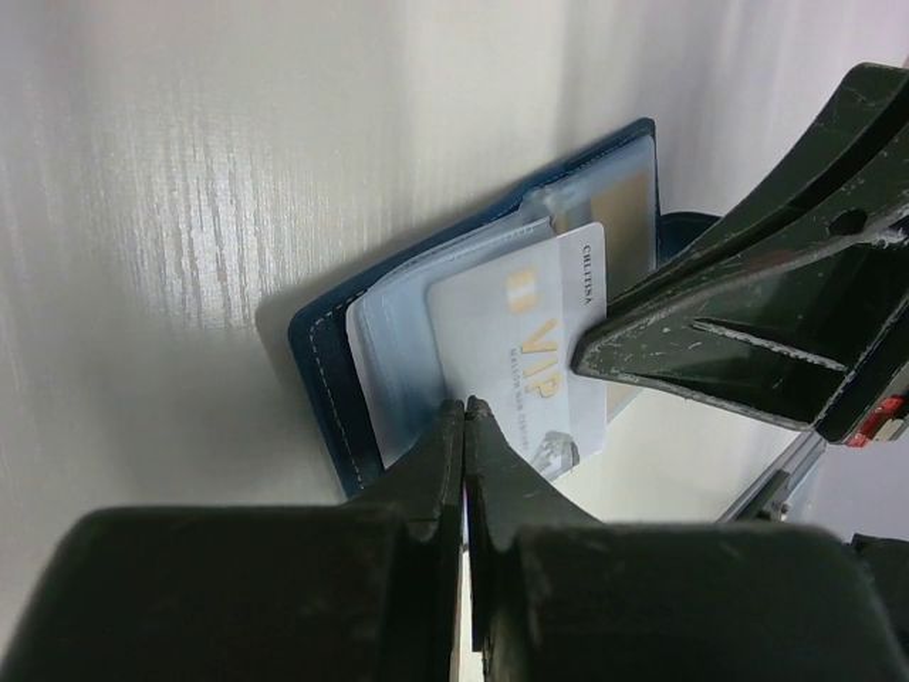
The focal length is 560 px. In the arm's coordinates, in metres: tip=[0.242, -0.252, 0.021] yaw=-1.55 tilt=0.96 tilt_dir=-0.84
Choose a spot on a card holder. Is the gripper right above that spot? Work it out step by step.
Card holder: pixel (317, 333)
Where the gripper would land: (435, 401)
Offset right in the picture ≈ -0.038 m
Offset up in the picture ≈ 0.030 m
Picture right, in the arm's axes = (cos(yaw), sin(yaw)) = (cos(-1.55), sin(-1.55)) = (0.021, -1.000)
Picture up, in the arm's axes = (-sin(yaw), cos(yaw)) = (1.000, 0.021)
Move = offset right × picture right + offset up × picture up = -0.038 × (0.021, -1.000) + 0.030 × (1.000, 0.021) = (0.029, 0.039) m
Goal = tip + move = (0.242, -0.252) + (0.029, 0.039) = (0.271, -0.213) m
Length of the move = √(0.029² + 0.039²) = 0.049 m
Lined up (within 0.02 m)? 0.049 ≥ 0.02, so no
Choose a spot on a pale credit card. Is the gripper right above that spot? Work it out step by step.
Pale credit card: pixel (509, 318)
Where the gripper would land: (435, 401)
Offset right in the picture ≈ 0.015 m
Offset up in the picture ≈ 0.024 m
Picture right, in the arm's axes = (cos(yaw), sin(yaw)) = (cos(-1.55), sin(-1.55)) = (0.021, -1.000)
Picture up, in the arm's axes = (-sin(yaw), cos(yaw)) = (1.000, 0.021)
Move = offset right × picture right + offset up × picture up = 0.015 × (0.021, -1.000) + 0.024 × (1.000, 0.021) = (0.024, -0.014) m
Goal = tip + move = (0.242, -0.252) + (0.024, -0.014) = (0.266, -0.266) m
Length of the move = √(0.024² + (-0.014)²) = 0.028 m
Lined up (within 0.02 m)? 0.028 ≥ 0.02, so no
